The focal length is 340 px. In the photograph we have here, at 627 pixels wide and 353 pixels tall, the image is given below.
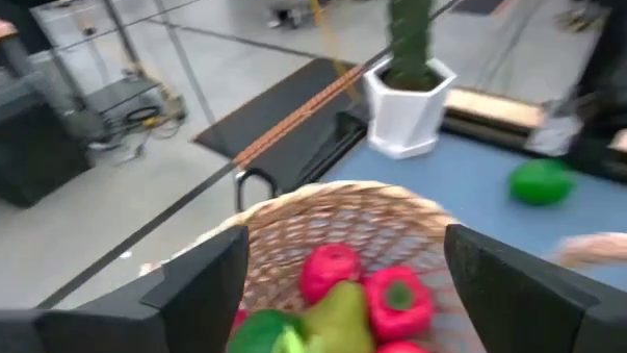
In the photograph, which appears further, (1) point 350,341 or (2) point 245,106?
(2) point 245,106

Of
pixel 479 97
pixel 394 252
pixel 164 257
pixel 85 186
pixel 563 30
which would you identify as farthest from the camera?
pixel 563 30

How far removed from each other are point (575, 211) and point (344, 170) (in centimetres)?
36.1

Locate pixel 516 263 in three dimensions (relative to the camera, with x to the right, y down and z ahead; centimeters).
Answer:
(4.5, 1.9, 7.4)

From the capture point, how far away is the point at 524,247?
0.457 meters

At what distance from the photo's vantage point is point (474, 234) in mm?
94

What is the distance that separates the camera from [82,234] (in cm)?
176.7

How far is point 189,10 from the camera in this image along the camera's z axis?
4580 millimetres

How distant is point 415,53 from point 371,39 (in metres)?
2.980

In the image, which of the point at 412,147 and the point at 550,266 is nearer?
the point at 550,266

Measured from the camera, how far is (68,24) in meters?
2.429

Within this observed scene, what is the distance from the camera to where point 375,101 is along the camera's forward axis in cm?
58.7

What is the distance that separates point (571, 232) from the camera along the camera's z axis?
0.466 meters

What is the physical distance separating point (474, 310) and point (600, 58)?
63.3cm

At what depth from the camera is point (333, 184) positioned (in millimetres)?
241

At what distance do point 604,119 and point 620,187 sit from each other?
0.111 metres

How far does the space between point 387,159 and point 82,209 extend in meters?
1.955

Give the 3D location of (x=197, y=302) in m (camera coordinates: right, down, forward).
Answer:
(-0.025, 0.027, 0.071)

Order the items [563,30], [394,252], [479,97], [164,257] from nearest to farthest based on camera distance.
[394,252] → [479,97] → [164,257] → [563,30]

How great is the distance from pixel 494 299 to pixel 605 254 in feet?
0.256

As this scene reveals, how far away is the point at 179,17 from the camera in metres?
4.406

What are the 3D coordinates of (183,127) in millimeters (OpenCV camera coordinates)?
(-950, -356, 2458)

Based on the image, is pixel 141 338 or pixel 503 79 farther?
pixel 503 79
